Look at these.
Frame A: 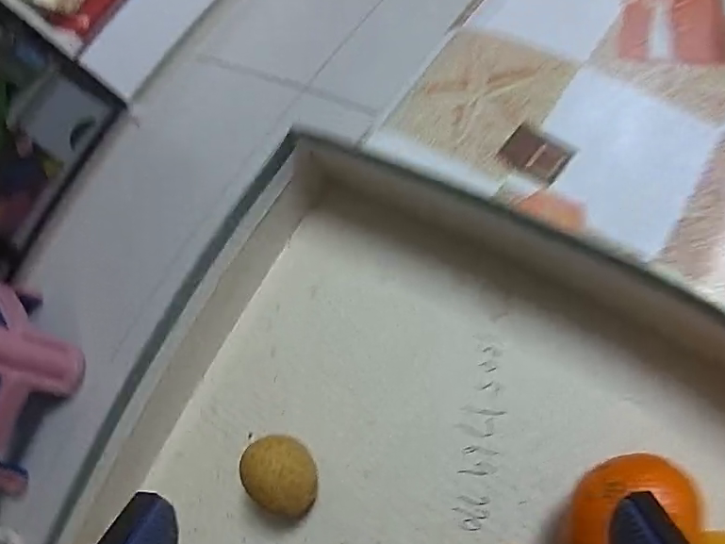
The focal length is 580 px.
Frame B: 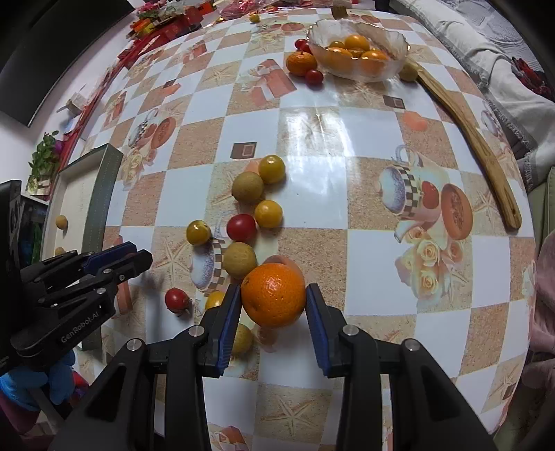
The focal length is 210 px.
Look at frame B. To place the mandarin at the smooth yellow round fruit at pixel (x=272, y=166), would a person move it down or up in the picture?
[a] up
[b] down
a
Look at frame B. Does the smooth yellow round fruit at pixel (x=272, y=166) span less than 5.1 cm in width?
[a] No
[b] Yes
b
